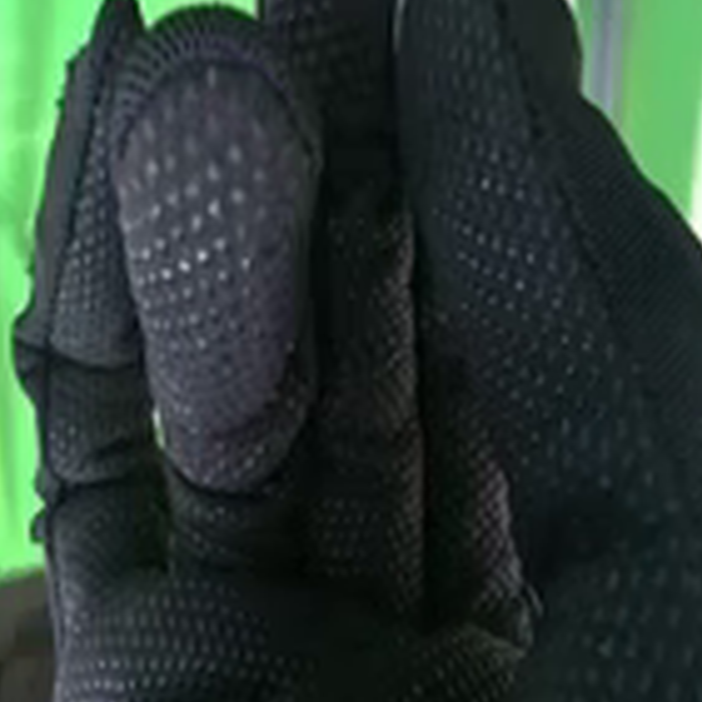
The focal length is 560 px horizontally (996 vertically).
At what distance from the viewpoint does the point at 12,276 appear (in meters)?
0.93

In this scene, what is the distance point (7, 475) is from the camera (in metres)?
1.00

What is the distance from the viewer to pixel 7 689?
5.497 feet

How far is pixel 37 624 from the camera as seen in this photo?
1.81 m

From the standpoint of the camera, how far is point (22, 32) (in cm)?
86.4

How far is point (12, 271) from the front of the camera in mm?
928
